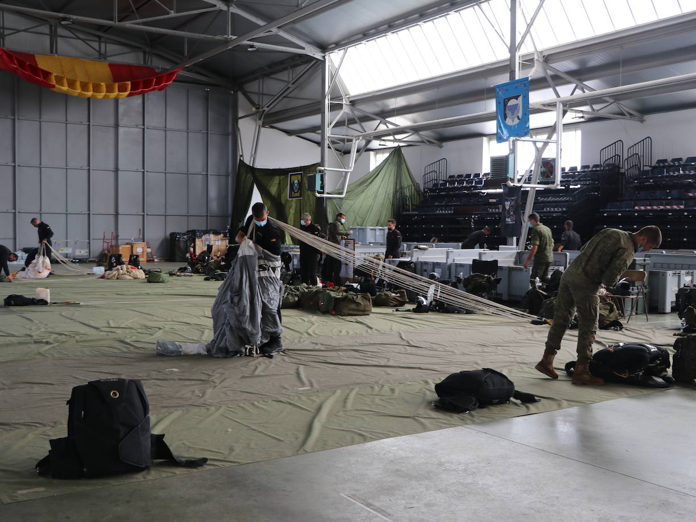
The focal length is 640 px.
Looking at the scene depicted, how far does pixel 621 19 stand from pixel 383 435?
13.0 meters

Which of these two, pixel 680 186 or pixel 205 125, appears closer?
pixel 680 186

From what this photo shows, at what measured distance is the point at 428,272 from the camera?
12.2 meters

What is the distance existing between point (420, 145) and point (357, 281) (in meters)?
13.7

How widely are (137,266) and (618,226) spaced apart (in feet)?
43.9

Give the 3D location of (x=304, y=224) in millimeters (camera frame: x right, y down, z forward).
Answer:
(-883, -728, 12934)

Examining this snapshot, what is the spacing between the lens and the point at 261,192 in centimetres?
2121

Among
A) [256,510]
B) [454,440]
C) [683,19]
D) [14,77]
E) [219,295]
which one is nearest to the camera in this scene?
[256,510]

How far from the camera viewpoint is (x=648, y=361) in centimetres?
518

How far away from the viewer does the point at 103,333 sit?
7532mm

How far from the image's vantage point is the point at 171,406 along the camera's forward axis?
174 inches

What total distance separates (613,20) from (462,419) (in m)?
12.5

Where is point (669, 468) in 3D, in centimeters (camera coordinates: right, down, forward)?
(166, 107, 333)

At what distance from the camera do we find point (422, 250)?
41.8 feet

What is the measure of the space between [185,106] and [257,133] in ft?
9.08

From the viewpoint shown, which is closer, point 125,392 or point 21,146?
point 125,392

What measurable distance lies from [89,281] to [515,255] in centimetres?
935

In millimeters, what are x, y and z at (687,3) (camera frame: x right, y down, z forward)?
(6650, -5049, 12621)

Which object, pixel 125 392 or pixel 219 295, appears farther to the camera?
pixel 219 295

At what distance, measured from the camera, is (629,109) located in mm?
18986

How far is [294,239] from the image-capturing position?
758 inches

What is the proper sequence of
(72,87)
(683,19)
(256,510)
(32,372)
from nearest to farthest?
(256,510), (32,372), (683,19), (72,87)

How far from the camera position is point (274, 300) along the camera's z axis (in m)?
6.43
